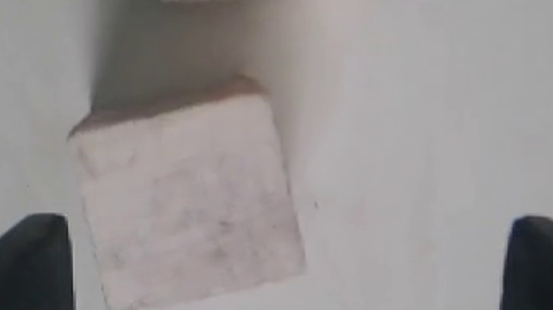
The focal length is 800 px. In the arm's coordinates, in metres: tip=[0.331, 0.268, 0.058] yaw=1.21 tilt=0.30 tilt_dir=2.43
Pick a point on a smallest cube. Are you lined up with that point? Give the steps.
Smallest cube: at (190, 197)
Spot straight below the gripper: (266, 220)
Error right in the picture: about -0.015 m
Error up in the picture: about 0.005 m
Picture right, in the arm's axes = (cos(yaw), sin(yaw)) = (cos(1.21), sin(1.21)) = (0.353, 0.936)
Picture up, in the arm's axes = (-sin(yaw), cos(yaw)) = (-0.936, 0.353)
Move = error right * picture right + error up * picture up = -0.015 * (0.353, 0.936) + 0.005 * (-0.936, 0.353) = (-0.010, -0.012) m
Goal = tip + move = (0.331, 0.268) + (-0.010, -0.012) = (0.321, 0.256) m
Length of the move = sqrt((-0.010)^2 + (-0.012)^2) = 0.016 m
Lined up (within 0.02 m)? 0.016 < 0.02, so yes
